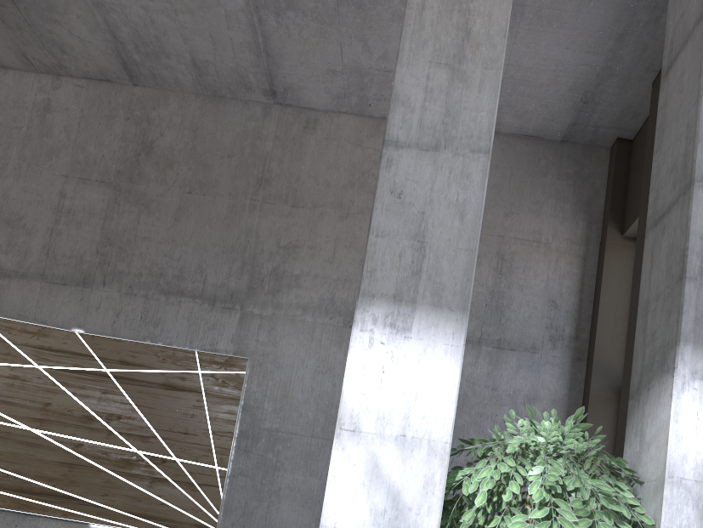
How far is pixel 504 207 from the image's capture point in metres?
6.50

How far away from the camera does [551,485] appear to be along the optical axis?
91.9 inches

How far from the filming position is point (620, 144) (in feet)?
21.2

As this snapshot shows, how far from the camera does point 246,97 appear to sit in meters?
6.89

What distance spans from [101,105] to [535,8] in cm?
383

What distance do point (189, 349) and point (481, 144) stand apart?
12.8ft

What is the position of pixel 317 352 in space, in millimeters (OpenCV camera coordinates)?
(-281, 723, 6127)

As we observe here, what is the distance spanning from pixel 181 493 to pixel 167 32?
360cm

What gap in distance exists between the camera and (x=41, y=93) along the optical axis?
277 inches

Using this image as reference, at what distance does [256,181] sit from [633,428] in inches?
175

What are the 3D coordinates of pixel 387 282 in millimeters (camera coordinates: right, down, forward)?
(129, 69, 2726)

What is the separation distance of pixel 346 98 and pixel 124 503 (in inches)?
150

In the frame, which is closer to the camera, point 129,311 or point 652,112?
point 652,112

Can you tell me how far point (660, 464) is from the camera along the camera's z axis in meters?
2.52

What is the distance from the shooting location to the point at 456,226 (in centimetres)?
279

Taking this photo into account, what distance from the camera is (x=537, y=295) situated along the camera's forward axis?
20.4ft

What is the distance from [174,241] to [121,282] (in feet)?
1.88

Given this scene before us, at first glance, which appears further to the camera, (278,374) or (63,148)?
(63,148)

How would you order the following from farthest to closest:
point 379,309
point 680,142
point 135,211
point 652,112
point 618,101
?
1. point 135,211
2. point 618,101
3. point 652,112
4. point 680,142
5. point 379,309

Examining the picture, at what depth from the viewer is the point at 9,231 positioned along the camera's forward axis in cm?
659

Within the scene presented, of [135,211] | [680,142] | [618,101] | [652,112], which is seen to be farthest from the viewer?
[135,211]

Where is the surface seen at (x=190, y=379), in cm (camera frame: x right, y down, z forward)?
(-132, 94, 606)

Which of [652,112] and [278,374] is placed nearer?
[652,112]
